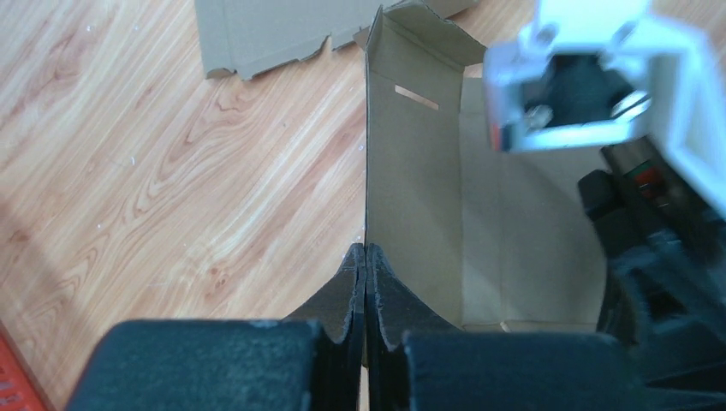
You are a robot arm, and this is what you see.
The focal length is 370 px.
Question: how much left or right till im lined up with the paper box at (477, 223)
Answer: Should be 65 millimeters to the right.

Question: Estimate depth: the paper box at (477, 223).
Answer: The camera is 219 millimeters from the paper box at (477, 223).

